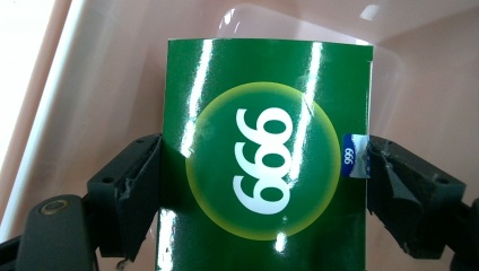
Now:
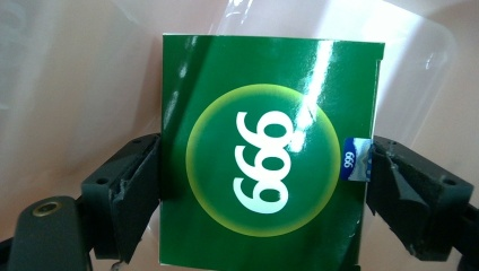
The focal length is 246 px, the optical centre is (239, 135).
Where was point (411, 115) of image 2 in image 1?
[375, 126]
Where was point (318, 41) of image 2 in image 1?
moved
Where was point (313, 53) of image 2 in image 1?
moved
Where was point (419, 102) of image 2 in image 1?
[380, 114]
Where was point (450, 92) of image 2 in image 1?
[404, 105]
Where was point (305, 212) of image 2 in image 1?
moved
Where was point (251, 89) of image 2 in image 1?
moved
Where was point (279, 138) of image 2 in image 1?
moved
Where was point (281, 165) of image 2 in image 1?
moved
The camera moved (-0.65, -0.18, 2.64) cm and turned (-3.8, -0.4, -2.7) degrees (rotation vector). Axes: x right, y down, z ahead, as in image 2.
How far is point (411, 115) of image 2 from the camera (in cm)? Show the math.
Match in image 1: (375, 126)
Lens distortion: small
Corrected for the turn = (375, 126) rotated by (3.8, 0.4, 2.7) degrees = (378, 116)
Parallax in x = 378 - 411 = -33 px
Pixels from centre = 378 - 239 = 139 px
Depth = (focal length · move right - pixels from centre · move ahead) / parallax = (246 · (-0.65) - 139 · 2.64) / (-33) = (-159.9 - 366.96) / (-33) = -526.86 / (-33) = 16.0 cm
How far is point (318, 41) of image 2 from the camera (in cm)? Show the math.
Match in image 1: it moved, so can't triangulate
Estimated depth ≈ 7.4 cm
